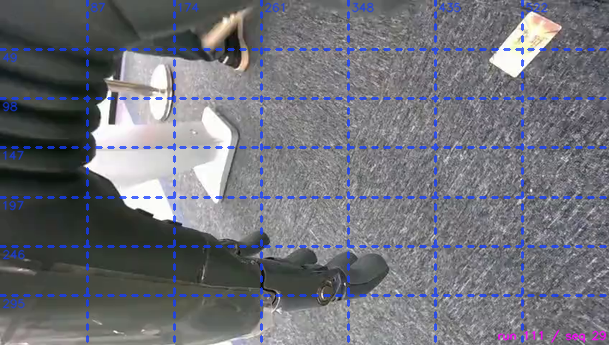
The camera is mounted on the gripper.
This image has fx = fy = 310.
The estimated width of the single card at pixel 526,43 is 6.3 cm.
